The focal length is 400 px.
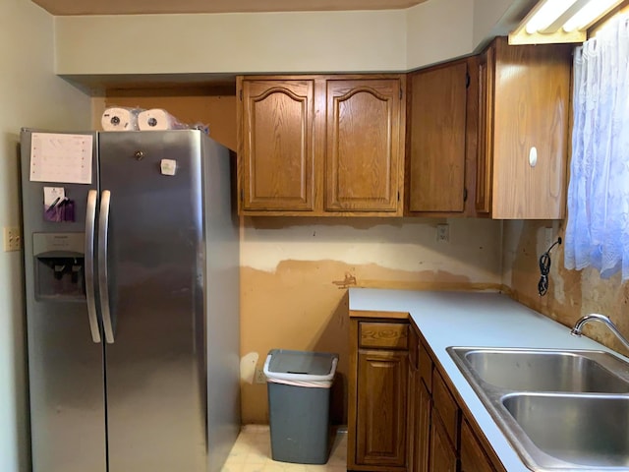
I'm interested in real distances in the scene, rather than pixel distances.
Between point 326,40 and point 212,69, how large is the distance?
2.07ft

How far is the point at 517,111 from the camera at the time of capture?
67.2 inches

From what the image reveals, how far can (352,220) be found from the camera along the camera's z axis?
2.53 meters

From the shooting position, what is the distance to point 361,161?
2.17 meters

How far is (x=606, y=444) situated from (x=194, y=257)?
1609 mm

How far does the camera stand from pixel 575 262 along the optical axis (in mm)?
1575

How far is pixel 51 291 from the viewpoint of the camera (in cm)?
186

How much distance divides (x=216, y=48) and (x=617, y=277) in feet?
6.92

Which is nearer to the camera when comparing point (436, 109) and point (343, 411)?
point (436, 109)

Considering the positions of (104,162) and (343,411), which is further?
(343,411)

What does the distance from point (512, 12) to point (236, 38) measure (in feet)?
4.42

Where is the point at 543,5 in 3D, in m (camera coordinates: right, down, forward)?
(0.78, -0.79, 1.37)

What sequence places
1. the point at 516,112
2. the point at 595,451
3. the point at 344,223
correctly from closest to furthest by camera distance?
1. the point at 595,451
2. the point at 516,112
3. the point at 344,223

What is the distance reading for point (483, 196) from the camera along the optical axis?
1.79 metres

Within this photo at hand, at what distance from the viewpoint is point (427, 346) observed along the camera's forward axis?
4.97 ft

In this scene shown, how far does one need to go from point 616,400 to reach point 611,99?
990 mm

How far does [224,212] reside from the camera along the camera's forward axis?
216 centimetres

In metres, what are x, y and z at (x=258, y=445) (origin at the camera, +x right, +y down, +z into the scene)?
(-0.33, 1.26, 2.39)

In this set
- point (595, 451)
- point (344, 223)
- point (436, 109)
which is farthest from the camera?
point (344, 223)

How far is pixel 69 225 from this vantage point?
1812 millimetres

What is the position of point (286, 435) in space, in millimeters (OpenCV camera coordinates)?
(-155, 1102, 2209)

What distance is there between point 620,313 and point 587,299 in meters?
0.20
